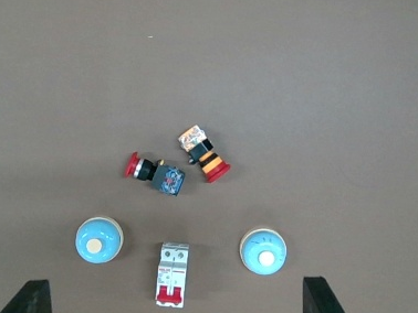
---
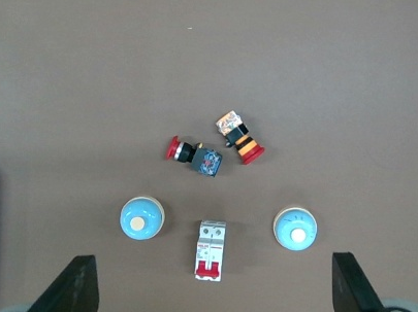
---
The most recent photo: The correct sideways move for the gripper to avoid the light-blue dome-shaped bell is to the right.
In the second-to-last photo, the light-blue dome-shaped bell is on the left.
